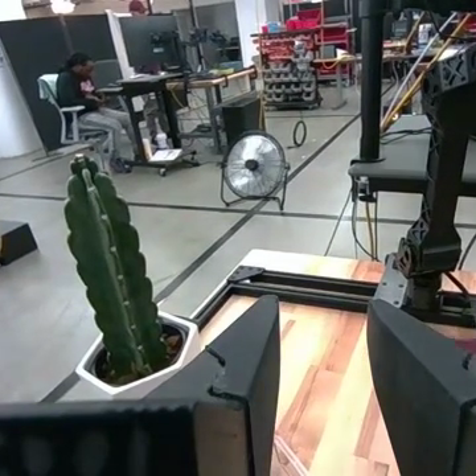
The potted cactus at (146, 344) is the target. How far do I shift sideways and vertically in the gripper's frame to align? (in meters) left 0.175 m and down 0.221 m
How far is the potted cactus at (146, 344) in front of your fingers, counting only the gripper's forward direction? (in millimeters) about 320 mm
